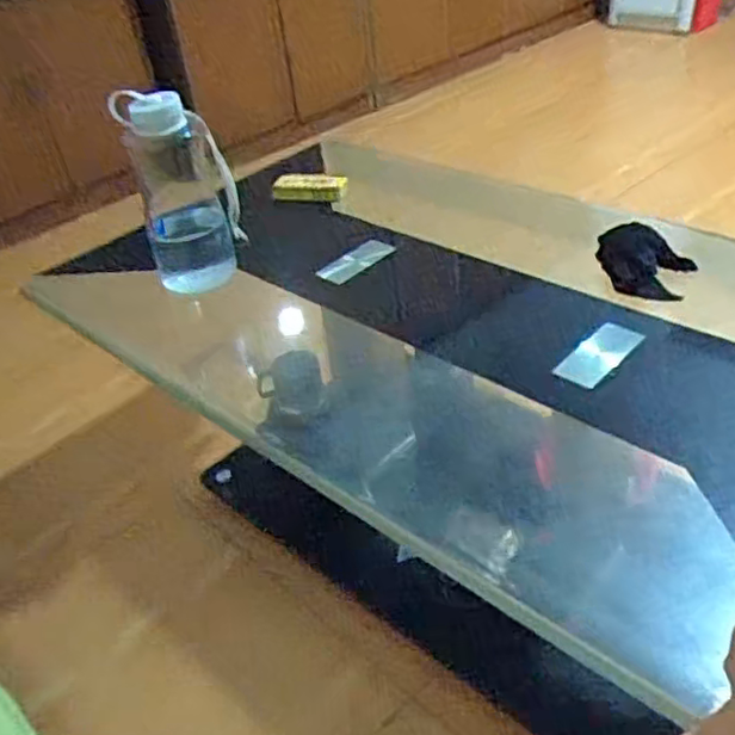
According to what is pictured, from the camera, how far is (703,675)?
611 mm

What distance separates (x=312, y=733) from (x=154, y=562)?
414 mm

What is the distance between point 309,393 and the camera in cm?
110.7

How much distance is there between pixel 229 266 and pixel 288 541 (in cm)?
46.7

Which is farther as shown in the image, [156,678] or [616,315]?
[156,678]

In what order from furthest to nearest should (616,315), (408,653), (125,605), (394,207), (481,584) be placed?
1. (394,207)
2. (125,605)
3. (408,653)
4. (616,315)
5. (481,584)

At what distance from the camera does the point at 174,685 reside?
1.145m

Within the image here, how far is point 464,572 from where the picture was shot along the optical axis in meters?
0.689

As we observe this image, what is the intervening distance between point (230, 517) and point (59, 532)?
0.995ft

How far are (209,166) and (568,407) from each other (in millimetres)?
612

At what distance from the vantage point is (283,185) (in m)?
1.376

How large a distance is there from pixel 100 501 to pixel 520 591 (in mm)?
960

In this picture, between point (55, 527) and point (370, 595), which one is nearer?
point (370, 595)

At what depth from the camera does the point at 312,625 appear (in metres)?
1.181

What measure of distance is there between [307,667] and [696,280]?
0.763m

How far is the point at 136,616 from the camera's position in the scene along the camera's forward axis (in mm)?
1234

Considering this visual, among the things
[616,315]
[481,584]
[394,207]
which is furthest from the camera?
[394,207]

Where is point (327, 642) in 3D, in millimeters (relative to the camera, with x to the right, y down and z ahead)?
(-59, 408, 1153)

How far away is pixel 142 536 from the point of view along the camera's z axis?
1344 millimetres

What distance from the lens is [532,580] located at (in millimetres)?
669

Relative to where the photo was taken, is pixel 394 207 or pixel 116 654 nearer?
pixel 116 654

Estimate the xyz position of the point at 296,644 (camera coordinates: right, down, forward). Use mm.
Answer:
(-106, 415, 1162)

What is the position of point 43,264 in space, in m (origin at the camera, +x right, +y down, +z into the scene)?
(-0.655, -0.209, 1.570)
